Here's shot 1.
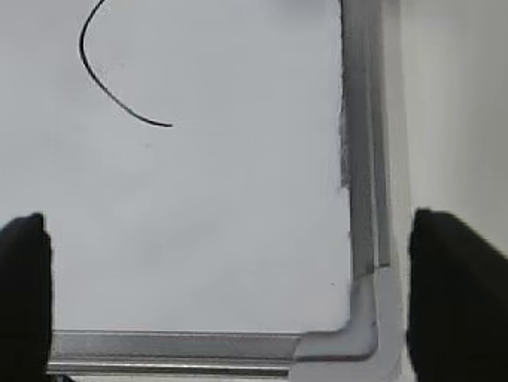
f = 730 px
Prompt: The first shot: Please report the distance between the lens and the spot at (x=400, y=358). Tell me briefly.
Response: Maybe 32.3 centimeters.

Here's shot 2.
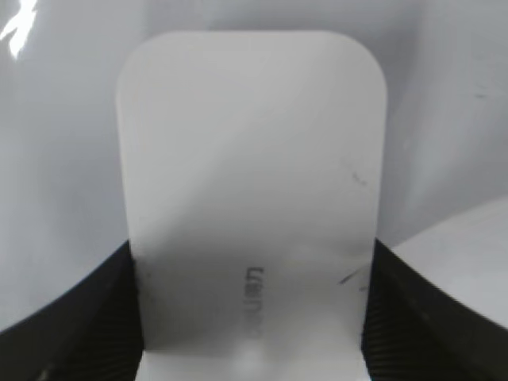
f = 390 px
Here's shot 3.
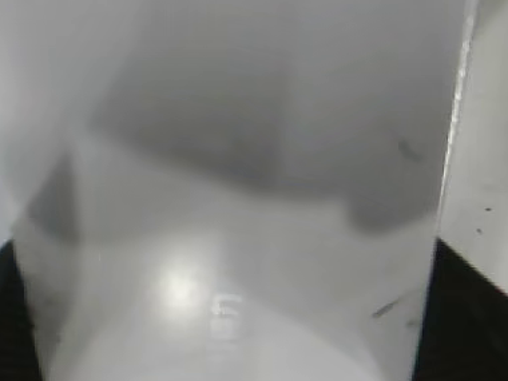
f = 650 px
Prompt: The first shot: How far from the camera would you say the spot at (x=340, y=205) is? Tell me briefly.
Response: The spot at (x=340, y=205) sits about 33.4 centimeters away.

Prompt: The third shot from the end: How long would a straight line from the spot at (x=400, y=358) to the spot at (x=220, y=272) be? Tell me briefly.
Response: 8.5 centimeters

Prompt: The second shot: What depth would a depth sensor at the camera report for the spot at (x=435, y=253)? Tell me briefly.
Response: It's 12.6 centimeters away.

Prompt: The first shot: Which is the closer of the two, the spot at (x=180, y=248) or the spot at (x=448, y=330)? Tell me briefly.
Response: The spot at (x=448, y=330) is the nearer one.

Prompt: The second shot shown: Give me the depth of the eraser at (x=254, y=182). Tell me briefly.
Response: Around 9.2 centimeters.

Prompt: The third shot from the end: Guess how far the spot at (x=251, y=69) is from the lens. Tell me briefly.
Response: The spot at (x=251, y=69) sits about 34.6 centimeters away.

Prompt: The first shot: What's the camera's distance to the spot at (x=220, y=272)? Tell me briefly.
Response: Depth: 33.3 centimeters.

